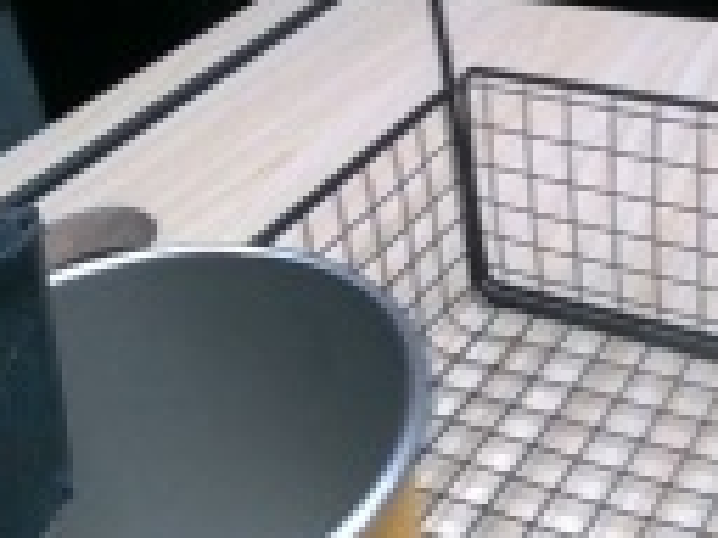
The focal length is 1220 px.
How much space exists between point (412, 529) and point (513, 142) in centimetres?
32.0

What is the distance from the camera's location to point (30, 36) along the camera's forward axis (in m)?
1.52

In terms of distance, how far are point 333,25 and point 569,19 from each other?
0.12 m

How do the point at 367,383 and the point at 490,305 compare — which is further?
the point at 490,305

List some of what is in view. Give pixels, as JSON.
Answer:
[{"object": "basket", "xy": [703, 232]}]

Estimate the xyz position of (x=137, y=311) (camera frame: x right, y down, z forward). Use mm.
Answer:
(-35, 6, 208)

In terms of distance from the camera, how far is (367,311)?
190 millimetres

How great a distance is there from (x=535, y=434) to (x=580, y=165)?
0.501 feet

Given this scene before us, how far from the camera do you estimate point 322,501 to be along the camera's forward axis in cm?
21.4

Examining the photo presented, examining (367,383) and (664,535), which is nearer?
(367,383)

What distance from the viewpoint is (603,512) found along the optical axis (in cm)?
29.9

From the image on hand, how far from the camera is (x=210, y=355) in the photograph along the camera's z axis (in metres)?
0.21

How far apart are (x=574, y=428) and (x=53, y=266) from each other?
207 mm

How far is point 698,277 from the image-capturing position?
14.76 inches

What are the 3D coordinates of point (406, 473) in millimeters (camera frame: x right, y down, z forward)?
(7, 25, 156)

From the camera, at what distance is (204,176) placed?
19.06 inches

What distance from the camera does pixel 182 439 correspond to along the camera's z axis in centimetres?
21.8

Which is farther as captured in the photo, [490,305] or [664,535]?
[490,305]
